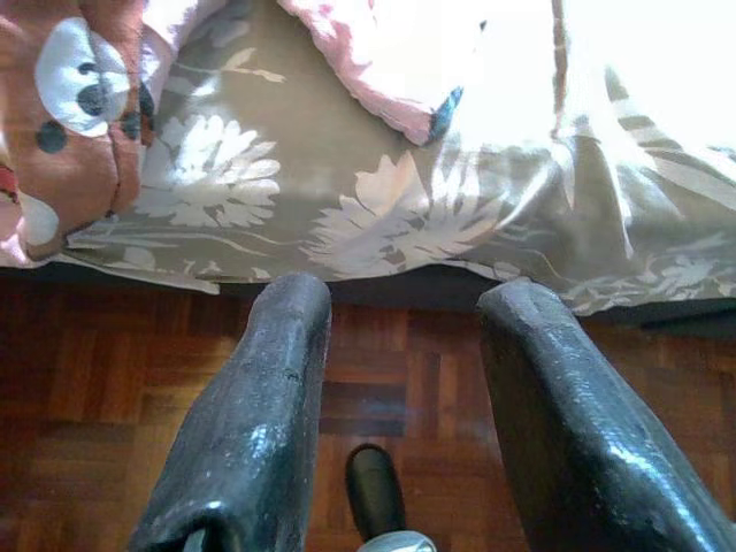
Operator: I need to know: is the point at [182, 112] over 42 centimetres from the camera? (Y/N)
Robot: N
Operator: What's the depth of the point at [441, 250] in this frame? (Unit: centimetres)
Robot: Its depth is about 36.6 centimetres.
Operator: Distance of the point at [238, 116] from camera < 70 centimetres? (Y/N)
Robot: Y
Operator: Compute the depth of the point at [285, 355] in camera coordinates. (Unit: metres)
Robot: About 0.067 metres from the camera.
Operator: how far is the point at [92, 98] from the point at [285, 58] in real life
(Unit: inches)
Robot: approx 4.4 inches
